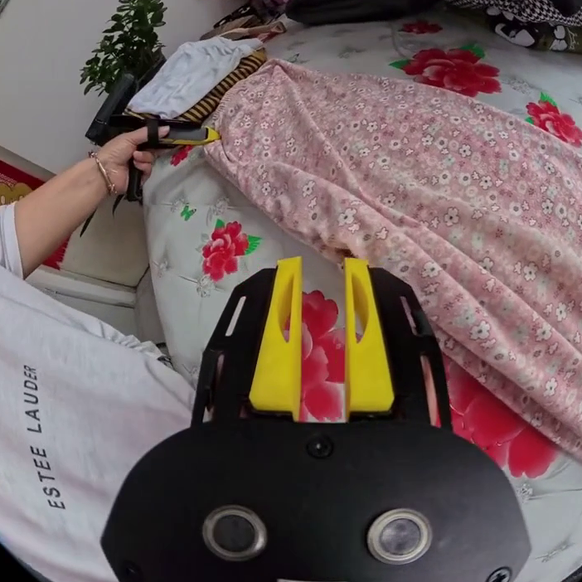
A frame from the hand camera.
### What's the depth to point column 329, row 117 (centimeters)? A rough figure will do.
25 cm

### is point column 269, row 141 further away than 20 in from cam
nope

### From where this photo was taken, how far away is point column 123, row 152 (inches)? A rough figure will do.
10 in

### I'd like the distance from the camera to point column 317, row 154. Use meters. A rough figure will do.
0.25 m

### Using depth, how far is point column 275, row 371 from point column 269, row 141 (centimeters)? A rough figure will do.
32 cm

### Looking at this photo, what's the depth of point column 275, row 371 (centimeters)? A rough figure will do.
7 cm

